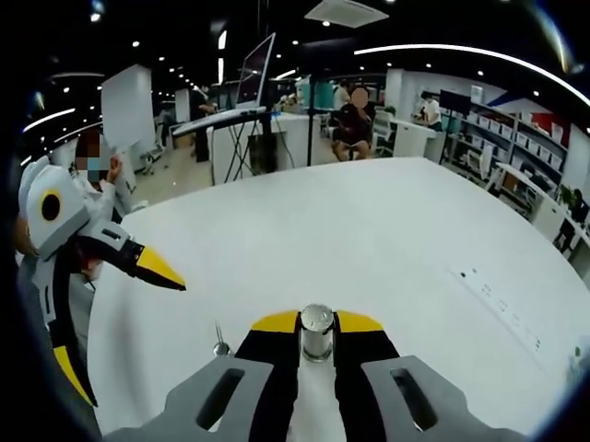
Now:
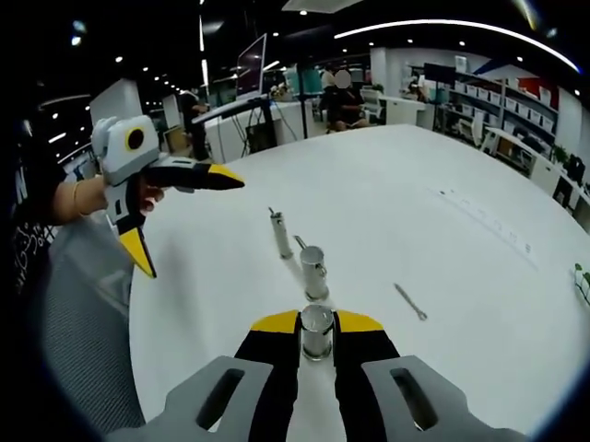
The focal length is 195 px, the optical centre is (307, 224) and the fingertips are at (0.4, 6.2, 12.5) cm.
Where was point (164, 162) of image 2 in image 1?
[94, 229]
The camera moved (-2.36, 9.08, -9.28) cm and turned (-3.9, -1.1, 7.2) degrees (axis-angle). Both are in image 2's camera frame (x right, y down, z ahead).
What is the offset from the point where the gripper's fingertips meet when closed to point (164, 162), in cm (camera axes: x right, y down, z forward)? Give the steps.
In image 1: (94, 229)
Lens distortion: too large to triangulate
Depth by eye ≈ 18.9 cm
Right of the camera ≈ -18.2 cm
Down from the camera ≈ -7.9 cm
From the fingertips = (right, down, depth) - fingertips = (-18.2, -7.9, 18.9) - (0.4, 6.2, 12.5) = (-18.6, -14.1, 6.4) cm
Is that point where the fingertips would close? no
